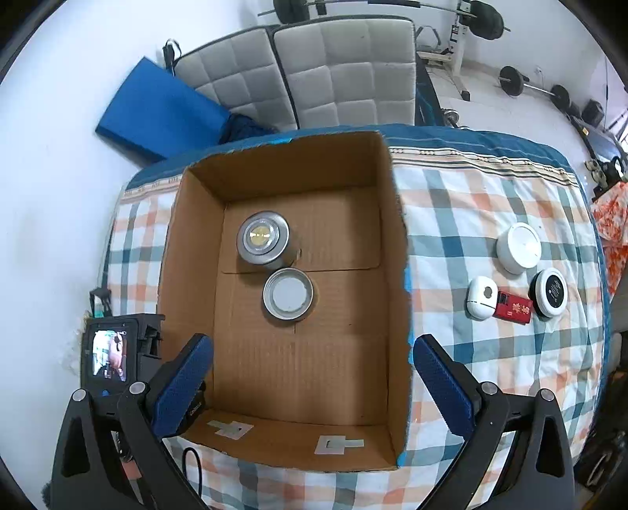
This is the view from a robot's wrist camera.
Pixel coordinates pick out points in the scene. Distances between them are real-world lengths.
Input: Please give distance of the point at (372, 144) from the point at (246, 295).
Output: 249 millimetres or so.
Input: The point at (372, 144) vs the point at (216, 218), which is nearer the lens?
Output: It's the point at (372, 144).
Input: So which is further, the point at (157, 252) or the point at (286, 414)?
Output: The point at (157, 252) is the more distant one.
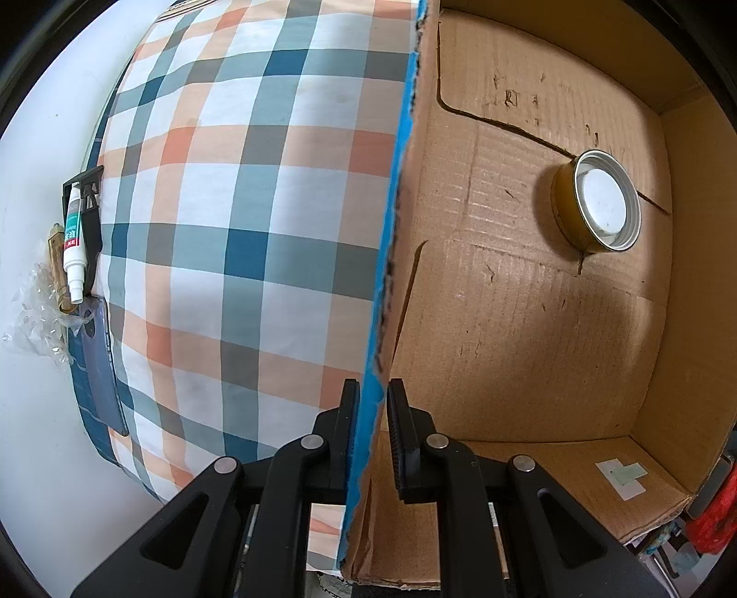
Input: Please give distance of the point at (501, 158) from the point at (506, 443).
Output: 190 millimetres or so.
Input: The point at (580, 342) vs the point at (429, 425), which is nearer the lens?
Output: It's the point at (429, 425).
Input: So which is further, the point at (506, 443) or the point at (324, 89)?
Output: The point at (506, 443) is the more distant one.
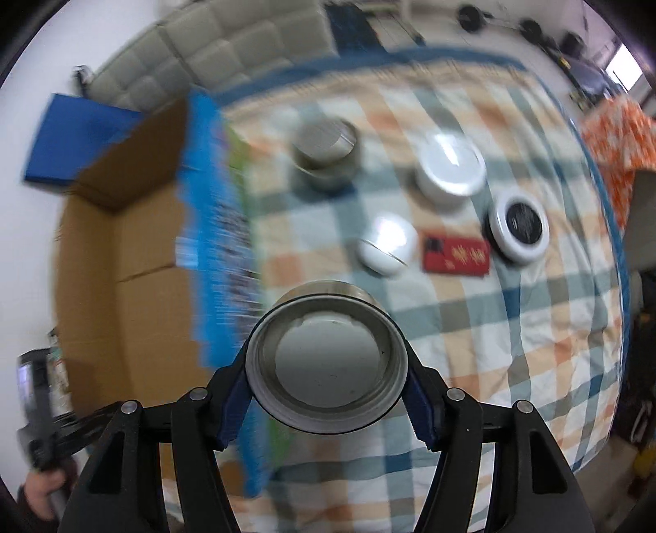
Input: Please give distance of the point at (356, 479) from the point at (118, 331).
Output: 378 millimetres or so.
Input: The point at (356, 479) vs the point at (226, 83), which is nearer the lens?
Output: It's the point at (356, 479).
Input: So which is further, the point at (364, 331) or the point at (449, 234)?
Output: The point at (449, 234) is the more distant one.
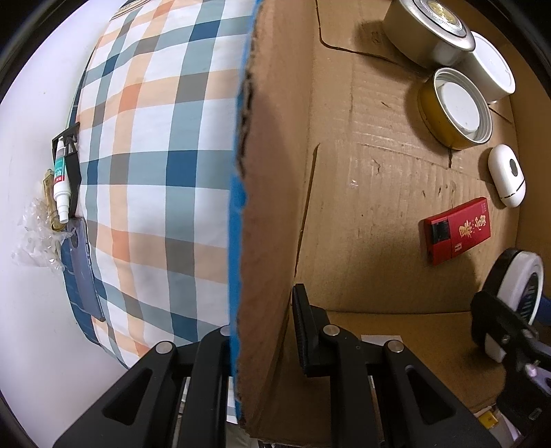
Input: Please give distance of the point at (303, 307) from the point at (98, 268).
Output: 242 millimetres or so.
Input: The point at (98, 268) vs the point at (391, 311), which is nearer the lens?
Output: It's the point at (391, 311).
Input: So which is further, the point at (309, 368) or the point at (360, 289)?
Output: The point at (360, 289) is the more distant one.
